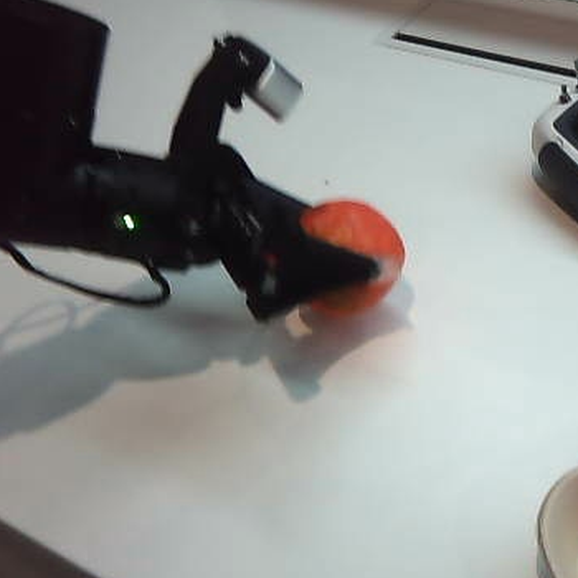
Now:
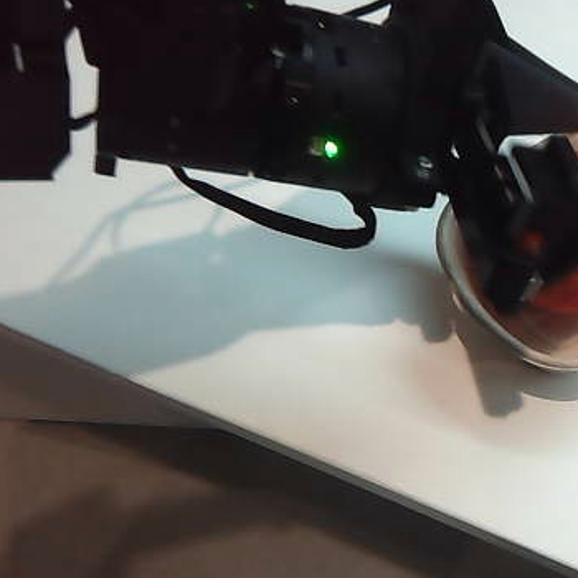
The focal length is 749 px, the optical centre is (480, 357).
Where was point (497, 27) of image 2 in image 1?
moved
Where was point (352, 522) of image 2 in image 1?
out of view
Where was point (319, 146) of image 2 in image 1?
moved
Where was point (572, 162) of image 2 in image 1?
moved
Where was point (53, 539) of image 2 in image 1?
out of view
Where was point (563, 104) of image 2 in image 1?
moved
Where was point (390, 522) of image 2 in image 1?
out of view
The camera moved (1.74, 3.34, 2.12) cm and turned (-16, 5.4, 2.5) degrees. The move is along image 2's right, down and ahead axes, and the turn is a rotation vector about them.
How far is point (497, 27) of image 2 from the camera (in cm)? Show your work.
Match in image 1: it moved, so can't triangulate
Depth by eye ~ 28.4 cm
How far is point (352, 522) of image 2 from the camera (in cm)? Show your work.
Match in image 1: out of view, so can't triangulate
Depth by eye ~ 110.5 cm
